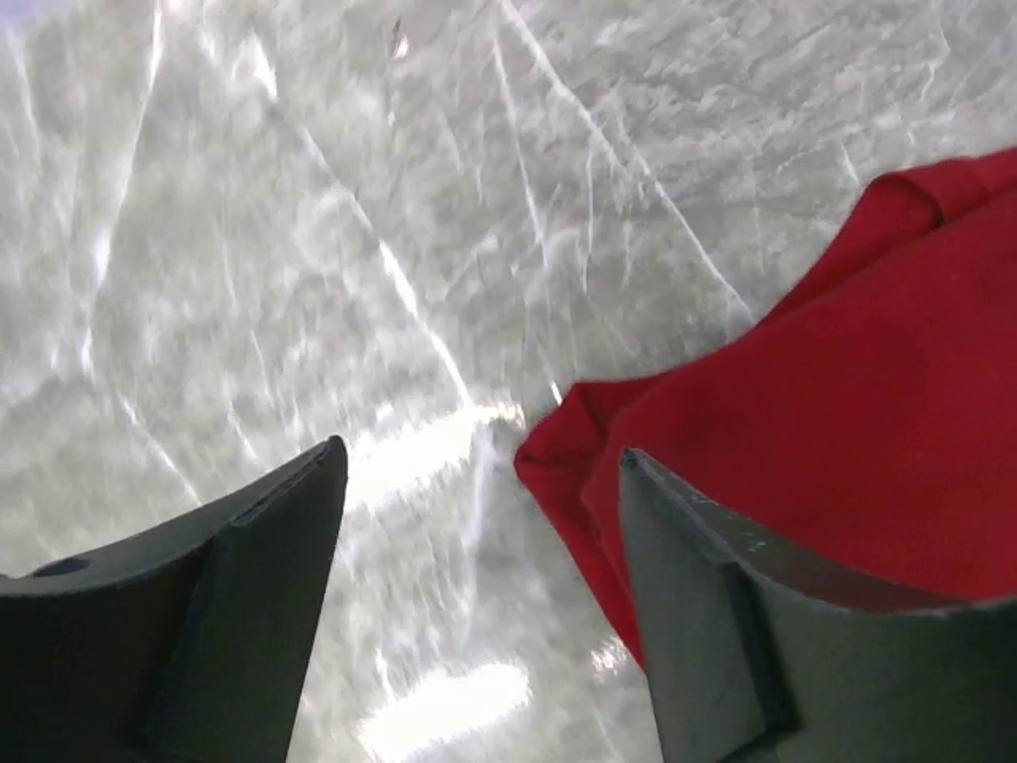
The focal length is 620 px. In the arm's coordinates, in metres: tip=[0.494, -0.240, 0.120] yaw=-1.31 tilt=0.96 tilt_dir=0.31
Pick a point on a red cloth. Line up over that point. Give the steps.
Red cloth: at (852, 425)
Going straight down, the gripper lands at: (509, 450)
Gap right in the image ≈ 0.125 m
Gap up in the image ≈ 0.010 m
Image right, in the arm's axes = (cos(yaw), sin(yaw)) = (cos(-1.31), sin(-1.31)) = (0.258, -0.966)
Image up, in the arm's axes = (-sin(yaw), cos(yaw)) = (0.966, 0.258)
Move = gap right · image right + gap up · image up = 0.125 · (0.258, -0.966) + 0.010 · (0.966, 0.258) = (0.042, -0.118) m
Goal = tip + move = (0.494, -0.240) + (0.042, -0.118) = (0.536, -0.358) m
Length of the move = √(0.042² + (-0.118)²) = 0.125 m
Lined up before moving (within 0.02 m)? 0.125 ≥ 0.02, so no
